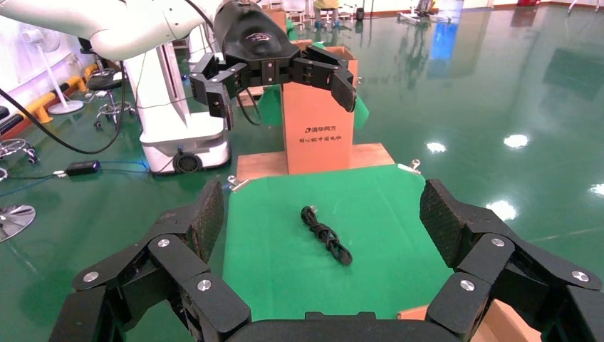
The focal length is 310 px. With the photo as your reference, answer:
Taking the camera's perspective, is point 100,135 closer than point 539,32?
Yes

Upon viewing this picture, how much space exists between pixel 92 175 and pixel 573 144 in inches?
65.61

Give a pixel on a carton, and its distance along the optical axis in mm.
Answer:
[318, 107], 865 mm

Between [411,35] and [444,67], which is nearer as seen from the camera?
[444,67]

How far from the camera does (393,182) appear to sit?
936 mm

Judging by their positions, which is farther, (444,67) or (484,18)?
(484,18)

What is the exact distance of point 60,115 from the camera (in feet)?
4.879

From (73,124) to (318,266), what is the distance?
1.357 m

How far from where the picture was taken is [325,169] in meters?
0.980

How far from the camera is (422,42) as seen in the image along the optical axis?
8.092 ft

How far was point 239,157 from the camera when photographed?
3.552 feet

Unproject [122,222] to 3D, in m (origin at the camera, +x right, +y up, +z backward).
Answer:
(-0.482, -0.128, -0.821)

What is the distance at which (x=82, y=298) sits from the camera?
0.078m

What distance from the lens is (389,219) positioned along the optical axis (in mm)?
800

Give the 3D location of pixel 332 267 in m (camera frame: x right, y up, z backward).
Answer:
(0.063, -0.203, -0.678)

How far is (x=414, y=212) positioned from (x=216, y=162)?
64.0 centimetres

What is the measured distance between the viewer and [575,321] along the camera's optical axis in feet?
0.258

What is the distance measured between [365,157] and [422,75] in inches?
40.19
